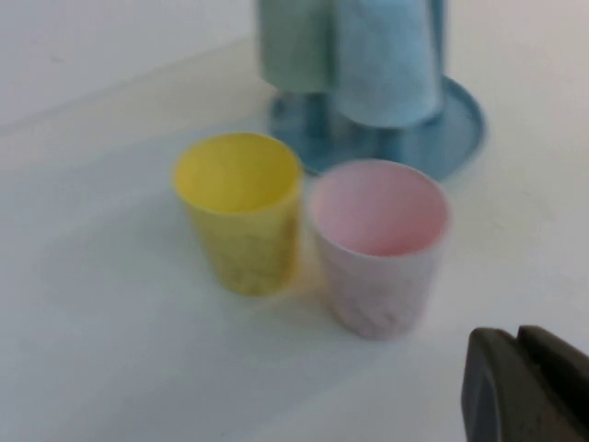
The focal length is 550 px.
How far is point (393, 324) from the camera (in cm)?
33.9
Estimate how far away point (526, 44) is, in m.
0.603
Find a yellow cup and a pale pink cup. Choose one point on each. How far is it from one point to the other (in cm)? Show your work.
Yellow cup: pixel (236, 180), depth ≈ 38.6 cm
Pale pink cup: pixel (379, 214), depth ≈ 35.2 cm
Gap across the image ≈ 9.8 cm
Depth gap = 38.6 - 35.2 = 3.4 cm
Total distance = √(gap across the image² + depth gap²) = √(9.8² + 3.4²) = 10.4 cm
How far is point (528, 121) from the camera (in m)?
0.510
